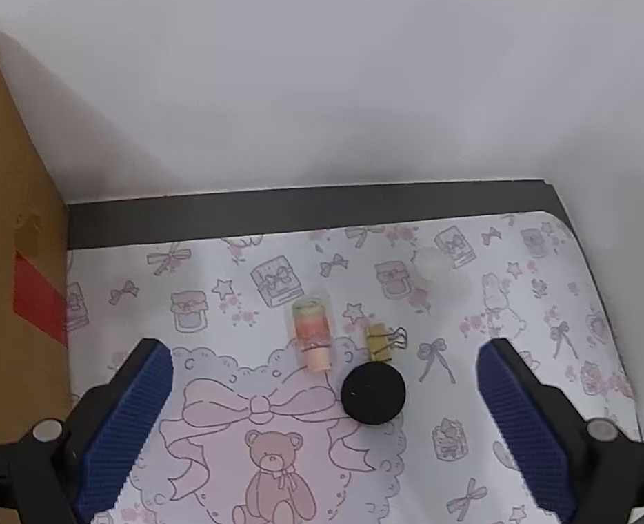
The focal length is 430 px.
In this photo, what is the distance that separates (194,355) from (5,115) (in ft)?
0.779

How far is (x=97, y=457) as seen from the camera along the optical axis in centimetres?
7.1

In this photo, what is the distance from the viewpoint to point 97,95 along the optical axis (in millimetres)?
269

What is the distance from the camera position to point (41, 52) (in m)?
0.220

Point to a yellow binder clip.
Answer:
(379, 341)

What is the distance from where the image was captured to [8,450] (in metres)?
0.064

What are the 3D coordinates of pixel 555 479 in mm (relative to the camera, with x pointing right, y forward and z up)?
(47, 69, -45)

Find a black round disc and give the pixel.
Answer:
[374, 391]

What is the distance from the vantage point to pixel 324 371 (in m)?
0.338

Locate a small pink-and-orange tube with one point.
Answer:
(311,341)

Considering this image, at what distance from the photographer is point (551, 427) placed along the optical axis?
0.075 metres

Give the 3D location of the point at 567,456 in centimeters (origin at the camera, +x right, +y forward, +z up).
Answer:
(4.8, 6.7, -3.9)

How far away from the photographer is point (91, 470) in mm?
68

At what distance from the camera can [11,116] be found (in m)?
0.242

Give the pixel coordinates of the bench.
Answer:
[315,201]

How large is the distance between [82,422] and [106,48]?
0.852ft
